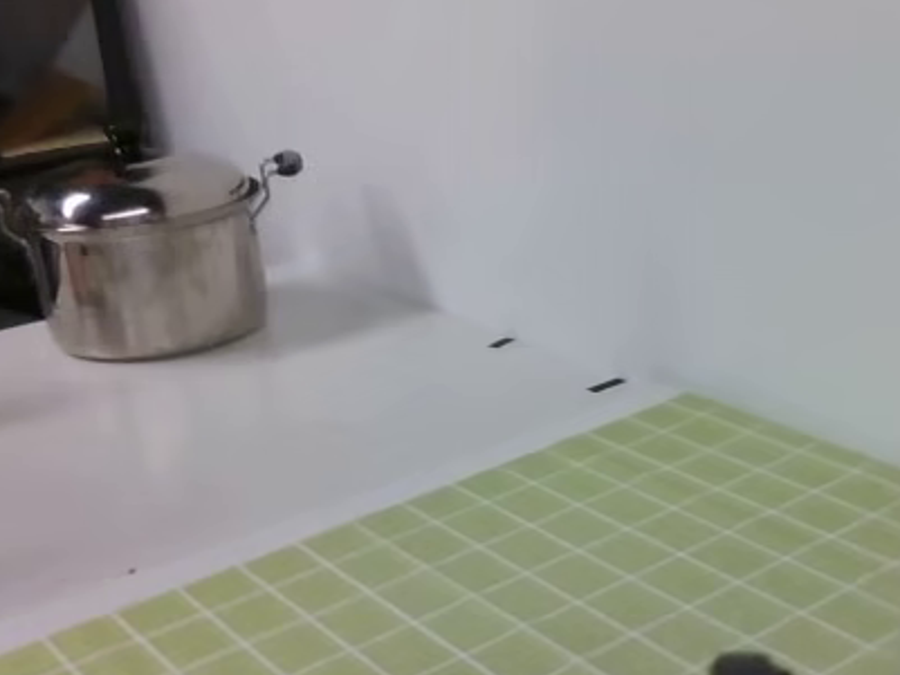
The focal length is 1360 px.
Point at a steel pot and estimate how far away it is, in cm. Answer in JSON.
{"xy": [144, 254], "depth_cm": 109.7}
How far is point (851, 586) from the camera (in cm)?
73.8
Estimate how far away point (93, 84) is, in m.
1.610
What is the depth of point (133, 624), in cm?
74.0
